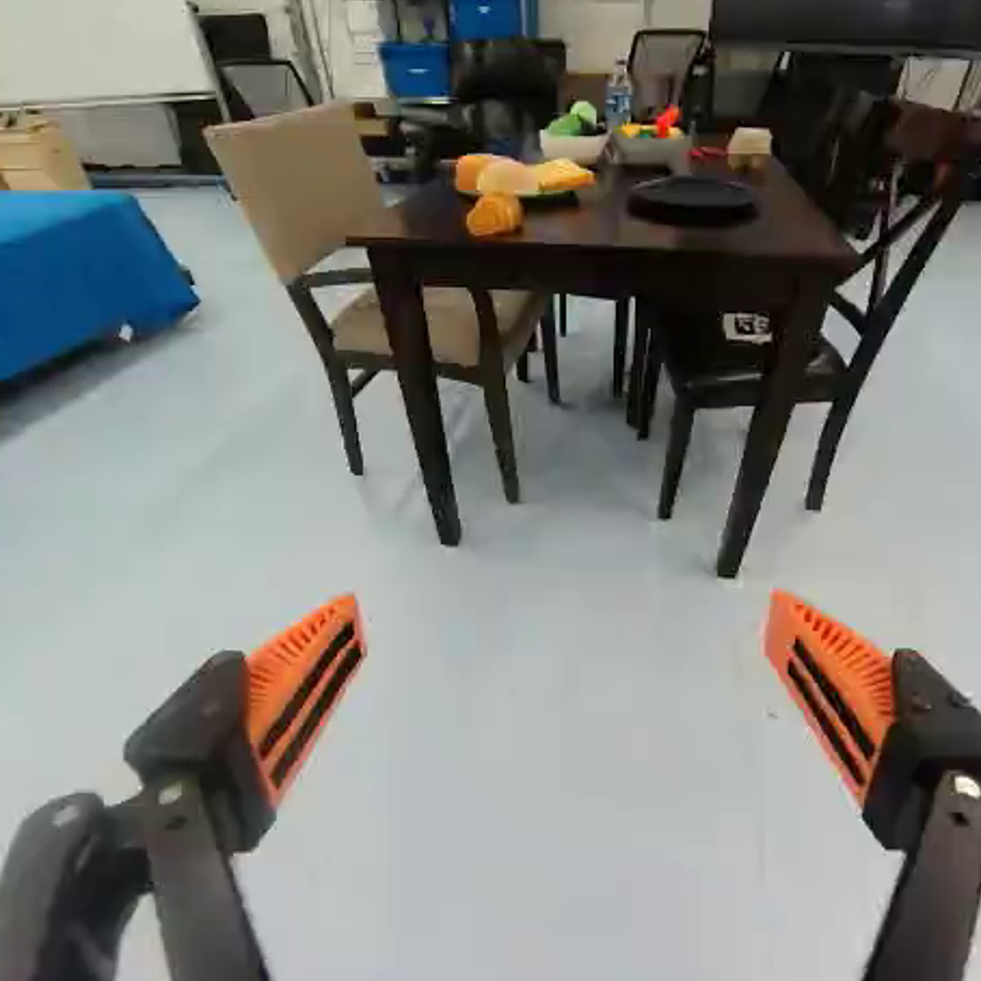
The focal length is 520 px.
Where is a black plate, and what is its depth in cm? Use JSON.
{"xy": [692, 199], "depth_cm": 93.7}
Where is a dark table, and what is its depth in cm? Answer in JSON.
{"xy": [599, 230], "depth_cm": 84.8}
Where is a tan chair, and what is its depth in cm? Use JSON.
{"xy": [303, 182], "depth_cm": 108.4}
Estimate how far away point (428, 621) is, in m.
1.16
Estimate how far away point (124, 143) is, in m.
4.32
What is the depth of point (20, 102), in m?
3.83
